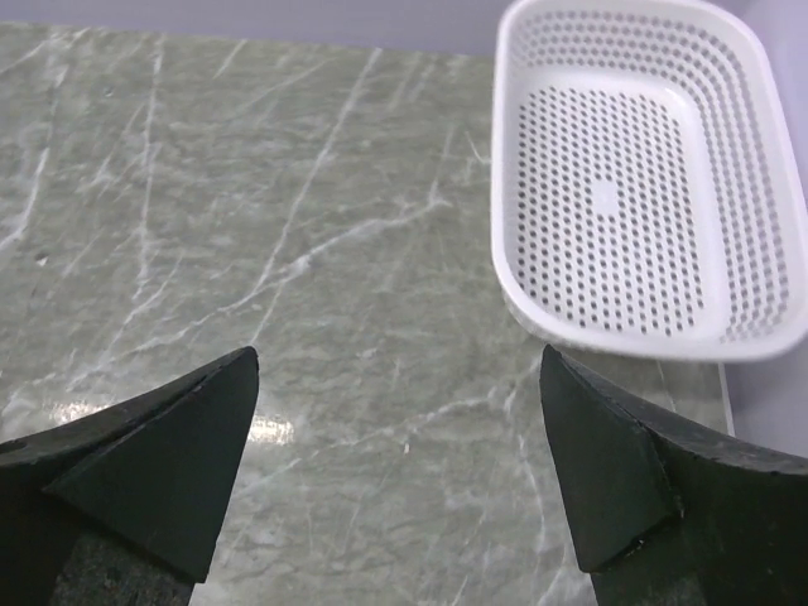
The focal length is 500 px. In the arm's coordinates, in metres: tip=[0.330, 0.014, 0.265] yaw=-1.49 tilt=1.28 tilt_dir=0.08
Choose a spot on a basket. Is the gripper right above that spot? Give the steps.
Basket: pixel (649, 217)
Going straight down, the gripper lands at: (407, 455)
Error right in the image ≈ 0.226 m
Error up in the image ≈ 0.214 m
Image right, in the arm's axes = (cos(yaw), sin(yaw)) = (cos(-1.49), sin(-1.49)) = (0.081, -0.997)
Image up, in the arm's axes = (-sin(yaw), cos(yaw)) = (0.997, 0.081)
Move = error right × image right + error up × image up = 0.226 × (0.081, -0.997) + 0.214 × (0.997, 0.081) = (0.232, -0.208) m
New position = tip + move = (0.330, 0.014) + (0.232, -0.208) = (0.562, -0.194) m
Distance to move = √(0.232² + (-0.208)²) = 0.312 m
Lined up (within 0.02 m)? 0.312 ≥ 0.02, so no
